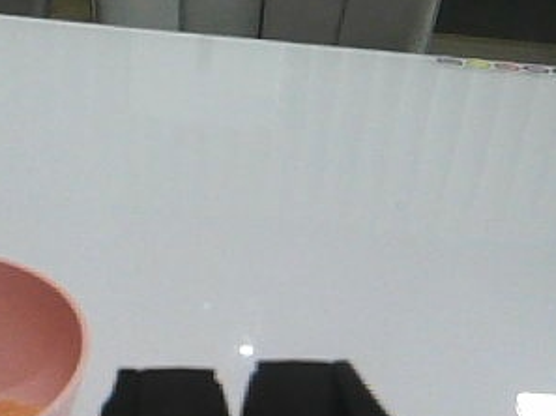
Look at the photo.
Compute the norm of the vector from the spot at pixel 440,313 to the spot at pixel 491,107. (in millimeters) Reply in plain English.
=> The spot at pixel 440,313 and the spot at pixel 491,107 are 348 millimetres apart.
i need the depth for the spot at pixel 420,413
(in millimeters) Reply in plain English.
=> The range from the camera to the spot at pixel 420,413 is 423 millimetres.
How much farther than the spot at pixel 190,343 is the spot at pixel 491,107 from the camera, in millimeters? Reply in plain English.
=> Along the optical axis, the spot at pixel 491,107 is offset behind the spot at pixel 190,343 by 356 millimetres.
